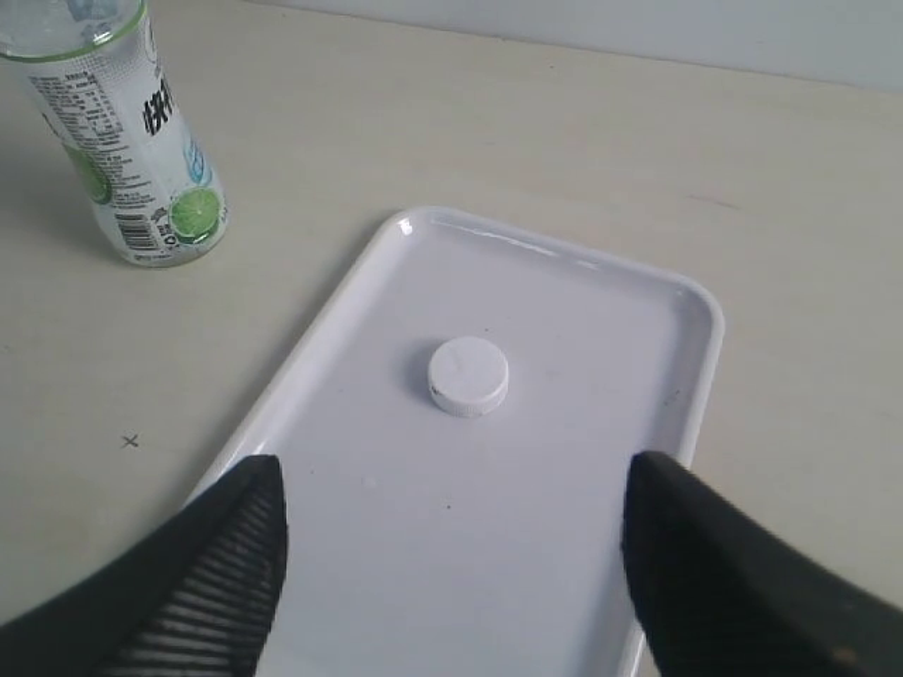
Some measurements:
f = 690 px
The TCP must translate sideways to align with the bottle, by 15.7 centimetres to the left.
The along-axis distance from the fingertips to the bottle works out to 22.4 centimetres.
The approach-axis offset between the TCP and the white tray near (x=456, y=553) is 14.3 centimetres.
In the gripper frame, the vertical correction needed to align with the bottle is 7.1 centimetres up.
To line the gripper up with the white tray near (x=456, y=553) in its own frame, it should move 0.3 centimetres to the right and 12.8 centimetres down.
